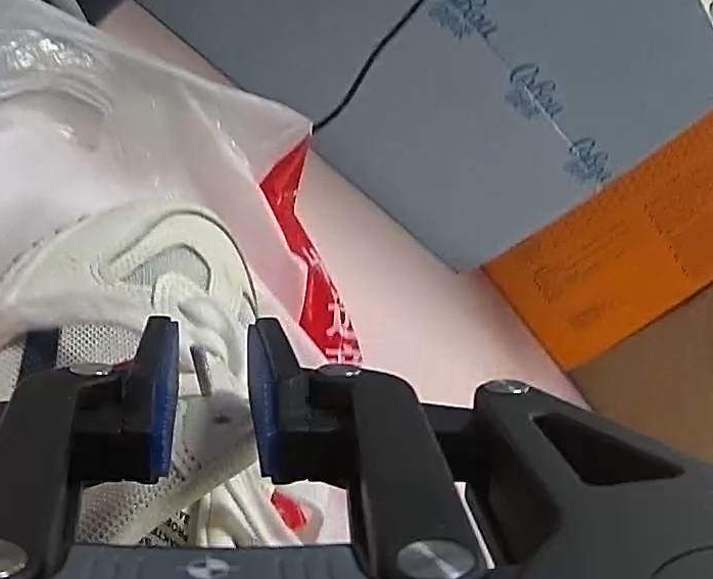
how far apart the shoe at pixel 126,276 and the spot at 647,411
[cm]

72.0 centimetres

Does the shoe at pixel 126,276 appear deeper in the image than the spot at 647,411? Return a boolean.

false

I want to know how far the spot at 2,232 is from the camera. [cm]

24.3 centimetres

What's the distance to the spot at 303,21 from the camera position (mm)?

443 millimetres

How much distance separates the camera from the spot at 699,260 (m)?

0.696 metres

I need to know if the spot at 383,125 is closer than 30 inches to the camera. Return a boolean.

true

